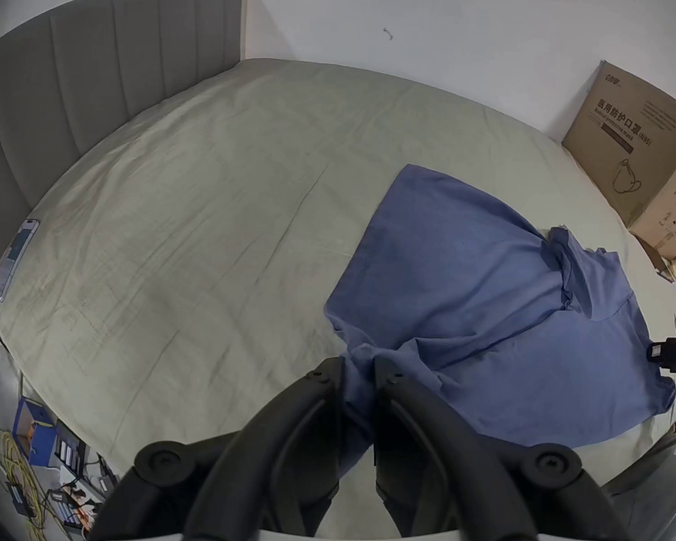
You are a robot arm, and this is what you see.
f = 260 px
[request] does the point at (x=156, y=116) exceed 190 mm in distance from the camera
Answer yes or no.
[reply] yes
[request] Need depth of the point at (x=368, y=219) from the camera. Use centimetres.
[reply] About 30.3 cm from the camera.
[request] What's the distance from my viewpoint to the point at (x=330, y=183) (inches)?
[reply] Roughly 13.1 in from the viewpoint.
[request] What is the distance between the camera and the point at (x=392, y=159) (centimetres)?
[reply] It's 39.1 cm away.
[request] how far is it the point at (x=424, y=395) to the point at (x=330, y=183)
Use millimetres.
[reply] That's roughly 304 mm.
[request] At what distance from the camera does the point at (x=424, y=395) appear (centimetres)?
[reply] 7.7 cm.
